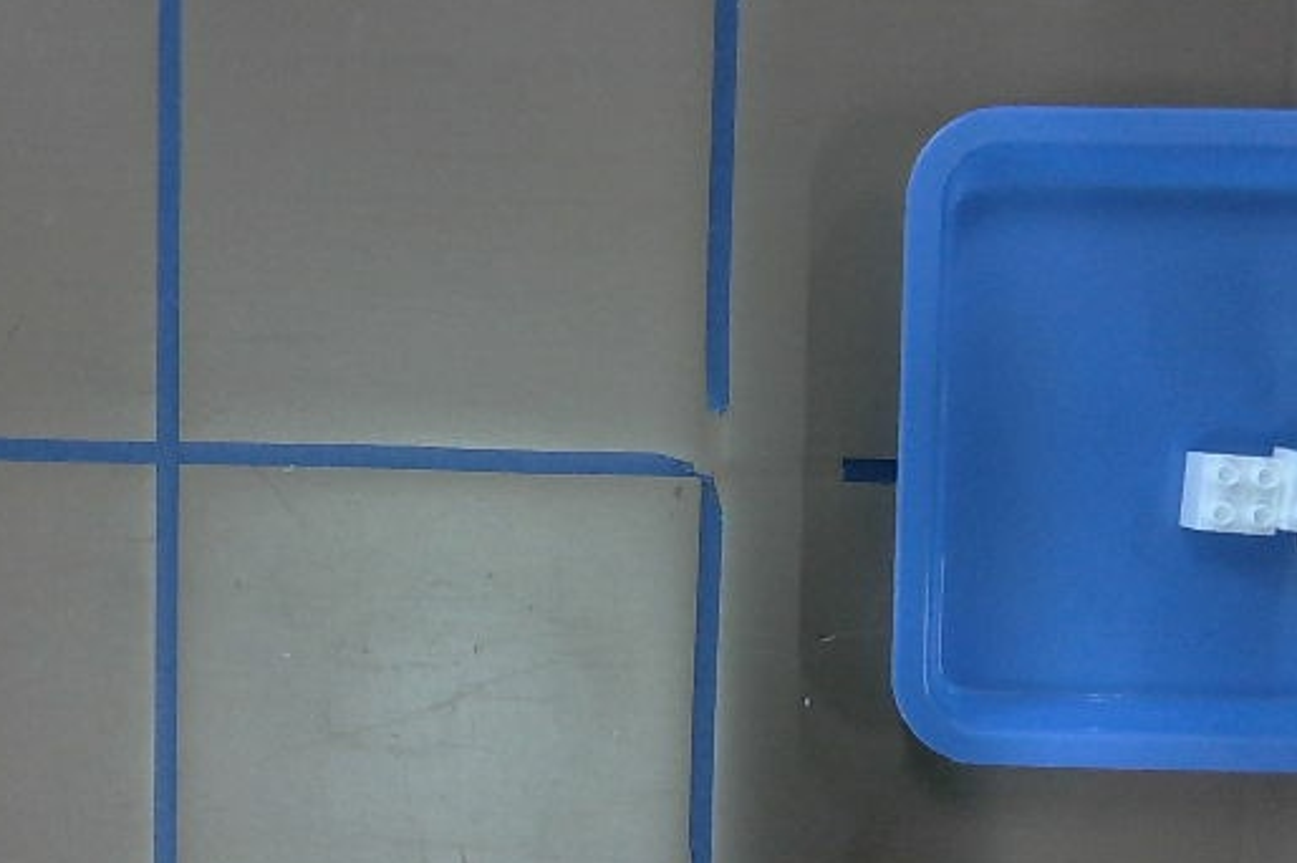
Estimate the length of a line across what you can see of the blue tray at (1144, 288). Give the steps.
True size ≈ 26.3 cm
Edge pixels: (1175, 768), (1188, 112)
Size in pixels = sqrt((1188 - 1175)^2 + (768 - 112)^2) = 656 px
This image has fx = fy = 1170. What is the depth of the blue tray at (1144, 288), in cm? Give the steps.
Distance from the camera = focal length * true size / size in pixels = 1170 * 26.3 / 656 = 46.9 cm
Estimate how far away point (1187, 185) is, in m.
0.492
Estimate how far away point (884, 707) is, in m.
0.513
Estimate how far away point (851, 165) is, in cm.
50.0
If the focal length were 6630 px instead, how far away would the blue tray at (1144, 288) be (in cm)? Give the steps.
Distance from the camera = focal length * true size / size in pixels = 6630 * 26.3 / 656 = 265.8 cm
